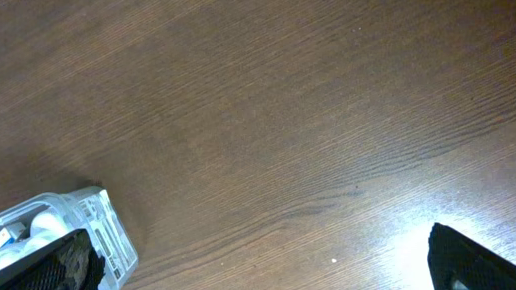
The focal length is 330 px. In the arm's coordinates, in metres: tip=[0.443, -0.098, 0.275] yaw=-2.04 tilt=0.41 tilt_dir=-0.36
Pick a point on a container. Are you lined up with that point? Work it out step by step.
Container: at (83, 208)
Going straight down, the gripper lands at: (260, 154)
Error right in the picture ≈ -0.178 m
Error up in the picture ≈ -0.052 m
Picture right, in the arm's axes = (cos(yaw), sin(yaw)) = (cos(-2.04), sin(-2.04)) = (-0.452, -0.892)
Picture up, in the arm's axes = (-sin(yaw), cos(yaw)) = (0.892, -0.452)
Move = error right · picture right + error up · picture up = -0.178 · (-0.452, -0.892) + (-0.052) · (0.892, -0.452) = (0.034, 0.182) m
Goal = tip + move = (0.443, -0.098) + (0.034, 0.182) = (0.477, 0.084) m
Distance to move = √(0.034² + 0.182²) = 0.185 m
Lined up (within 0.02 m)? 0.185 ≥ 0.02, so no
